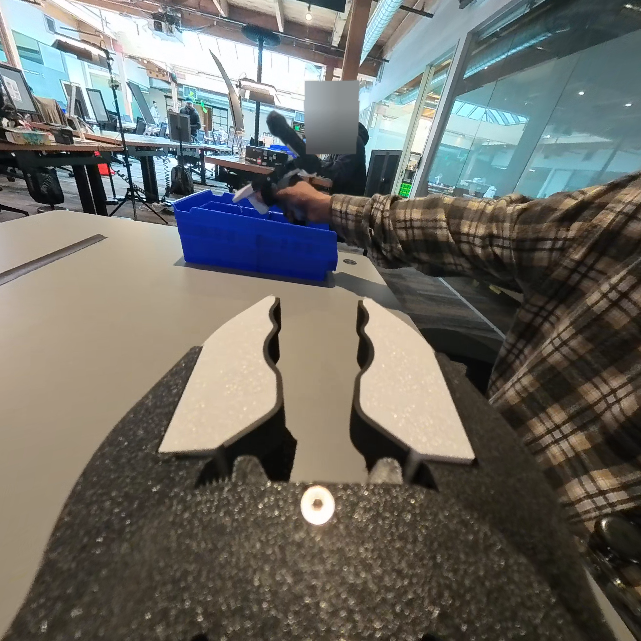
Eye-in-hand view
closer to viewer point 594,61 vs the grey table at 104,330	grey table at 104,330
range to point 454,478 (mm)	58
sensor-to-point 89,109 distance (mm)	2977
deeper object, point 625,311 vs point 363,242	point 363,242
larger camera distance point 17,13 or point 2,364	point 17,13
